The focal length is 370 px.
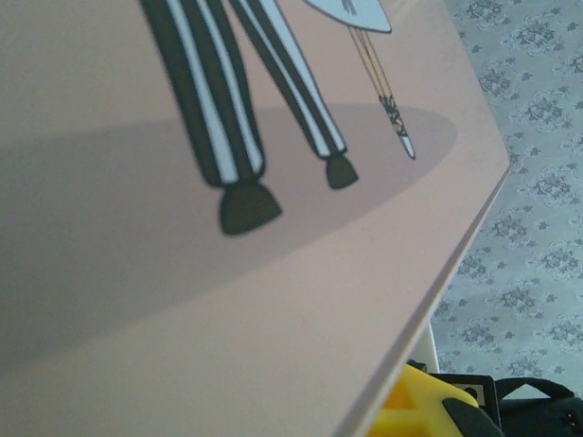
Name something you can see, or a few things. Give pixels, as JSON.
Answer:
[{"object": "box lid", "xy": [225, 240]}]

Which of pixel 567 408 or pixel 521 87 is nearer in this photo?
pixel 567 408

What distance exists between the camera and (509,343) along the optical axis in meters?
0.593

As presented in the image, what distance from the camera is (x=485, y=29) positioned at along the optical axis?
57.3cm

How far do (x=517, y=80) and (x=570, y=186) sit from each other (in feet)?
0.597

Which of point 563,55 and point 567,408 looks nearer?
point 567,408

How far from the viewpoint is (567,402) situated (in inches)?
8.21

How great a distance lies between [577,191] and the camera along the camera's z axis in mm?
550

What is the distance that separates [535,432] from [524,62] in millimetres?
554

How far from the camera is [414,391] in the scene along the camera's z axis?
64 mm

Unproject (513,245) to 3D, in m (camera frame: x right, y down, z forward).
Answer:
(0.355, 0.043, 0.583)

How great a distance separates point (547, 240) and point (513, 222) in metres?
0.056

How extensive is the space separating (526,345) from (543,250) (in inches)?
6.18

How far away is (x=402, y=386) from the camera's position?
6.5cm

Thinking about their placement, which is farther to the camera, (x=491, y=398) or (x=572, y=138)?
(x=572, y=138)

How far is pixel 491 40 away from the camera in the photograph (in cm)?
57.1

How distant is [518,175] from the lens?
0.574m

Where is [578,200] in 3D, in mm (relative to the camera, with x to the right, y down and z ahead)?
(436, -28, 550)
